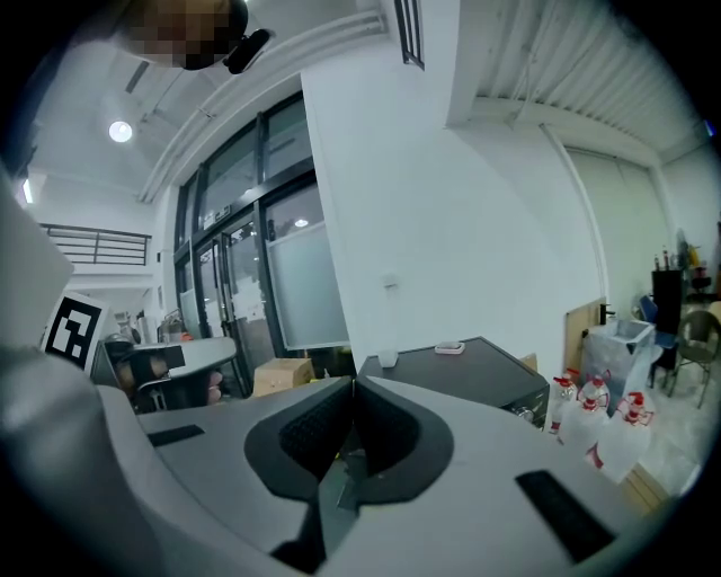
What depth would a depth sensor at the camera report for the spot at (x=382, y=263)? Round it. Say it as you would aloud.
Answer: one hundred thirteen centimetres
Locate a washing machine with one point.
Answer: (x=456, y=371)
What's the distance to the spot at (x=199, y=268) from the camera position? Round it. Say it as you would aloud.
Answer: two hundred twelve centimetres
